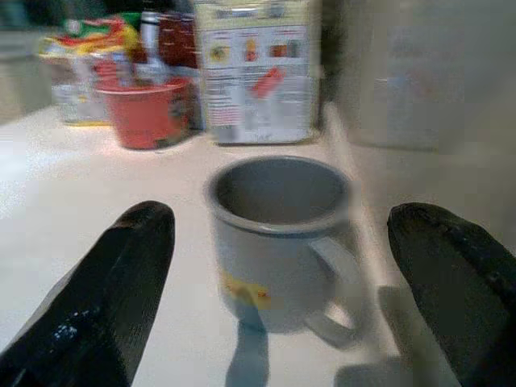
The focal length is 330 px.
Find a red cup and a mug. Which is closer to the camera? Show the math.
Red cup: pixel (158, 121), depth ≈ 41.7 cm
Mug: pixel (293, 270), depth ≈ 15.7 cm
Comparison: 15.7 < 41.7
Closer to the camera: mug
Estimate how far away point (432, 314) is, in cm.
8.1
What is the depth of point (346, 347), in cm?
17.3
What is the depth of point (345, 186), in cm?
17.7
